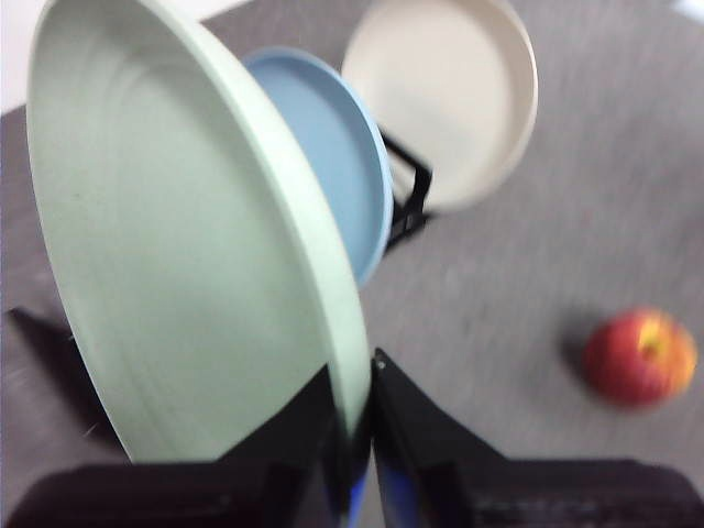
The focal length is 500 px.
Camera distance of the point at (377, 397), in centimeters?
10.4 centimeters

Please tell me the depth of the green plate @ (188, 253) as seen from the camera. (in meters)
0.171 meters

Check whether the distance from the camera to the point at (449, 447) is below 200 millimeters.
yes

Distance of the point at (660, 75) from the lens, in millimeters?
616 millimeters

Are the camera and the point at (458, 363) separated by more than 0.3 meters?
yes

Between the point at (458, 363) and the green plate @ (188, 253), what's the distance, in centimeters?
30.2 centimeters

